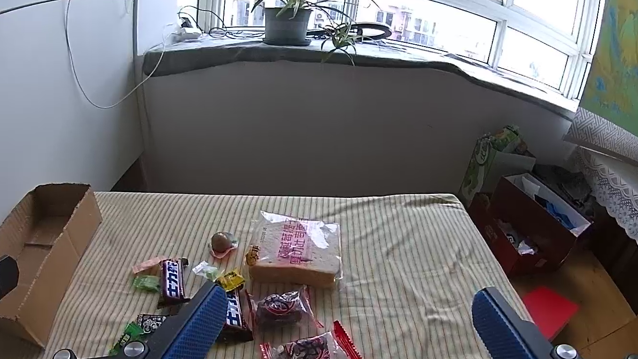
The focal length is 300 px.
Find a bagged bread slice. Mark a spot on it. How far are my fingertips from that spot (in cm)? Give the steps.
Where the fingertips would meet: pixel (350, 284), depth ≈ 12.9 cm
Bagged bread slice: pixel (288, 249), depth ≈ 33.0 cm
Forward = object depth − fingertip depth = 33.0 − 12.9 = 20.1 cm
Right of the fingertips ≈ -6.8 cm
Down from the fingertips ≈ 1.6 cm
Total distance = √(forward² + right² + down²) = √(20.1² + (-6.8)² + 1.6²) = 21.3 cm
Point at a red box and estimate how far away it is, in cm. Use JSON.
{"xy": [509, 205], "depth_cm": 77.4}
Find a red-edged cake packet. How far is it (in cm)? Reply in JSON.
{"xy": [325, 355], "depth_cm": 23.7}
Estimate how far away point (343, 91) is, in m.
0.768
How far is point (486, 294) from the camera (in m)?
0.095
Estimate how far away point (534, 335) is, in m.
0.070
